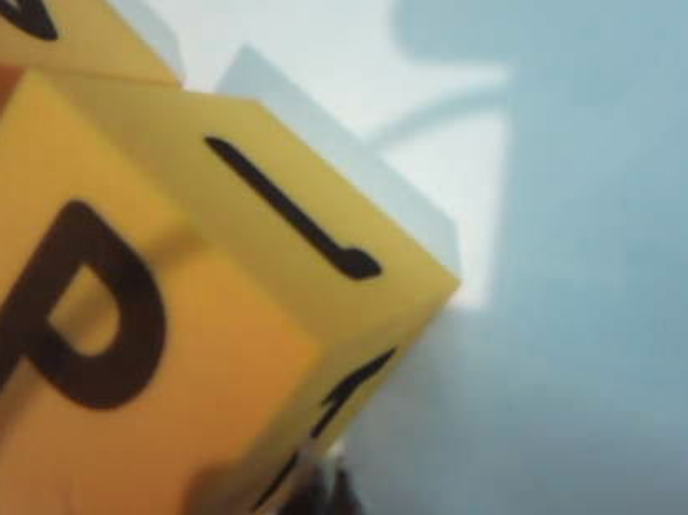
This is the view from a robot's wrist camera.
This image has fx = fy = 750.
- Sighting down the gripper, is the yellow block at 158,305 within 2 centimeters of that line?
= No.
